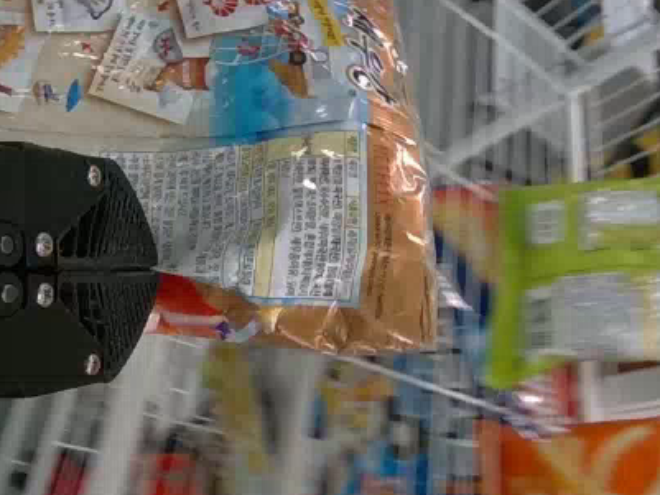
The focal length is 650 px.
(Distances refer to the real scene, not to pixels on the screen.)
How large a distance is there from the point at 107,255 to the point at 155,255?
0.060 feet

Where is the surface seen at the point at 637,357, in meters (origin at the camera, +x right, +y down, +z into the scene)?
(0.182, 0.065, 0.370)

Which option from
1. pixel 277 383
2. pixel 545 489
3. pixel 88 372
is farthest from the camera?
pixel 277 383

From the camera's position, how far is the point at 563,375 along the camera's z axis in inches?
18.01

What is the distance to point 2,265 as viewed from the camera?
122 millimetres

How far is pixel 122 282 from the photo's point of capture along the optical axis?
0.16m

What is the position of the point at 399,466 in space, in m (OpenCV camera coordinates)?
(0.050, 0.159, 0.461)

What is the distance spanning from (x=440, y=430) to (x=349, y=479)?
78 mm

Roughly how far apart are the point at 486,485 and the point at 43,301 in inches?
13.08

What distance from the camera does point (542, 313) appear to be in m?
0.41

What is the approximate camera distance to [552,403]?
45.7cm

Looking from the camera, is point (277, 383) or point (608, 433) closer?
point (608, 433)

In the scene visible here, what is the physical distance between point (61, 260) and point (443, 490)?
37.2cm

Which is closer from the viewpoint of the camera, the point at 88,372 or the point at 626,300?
the point at 88,372

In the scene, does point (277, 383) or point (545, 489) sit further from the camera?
point (277, 383)

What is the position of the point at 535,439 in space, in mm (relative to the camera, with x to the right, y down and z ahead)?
(125, 118, 384)

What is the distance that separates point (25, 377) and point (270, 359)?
42.6 cm

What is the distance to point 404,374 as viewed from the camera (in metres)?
0.46

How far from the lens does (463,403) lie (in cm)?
44.8

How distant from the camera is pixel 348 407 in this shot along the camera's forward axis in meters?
0.49

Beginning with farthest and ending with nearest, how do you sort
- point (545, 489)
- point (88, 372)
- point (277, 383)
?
point (277, 383) > point (545, 489) > point (88, 372)

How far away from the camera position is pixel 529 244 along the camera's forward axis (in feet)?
1.41

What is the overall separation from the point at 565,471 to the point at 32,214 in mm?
329
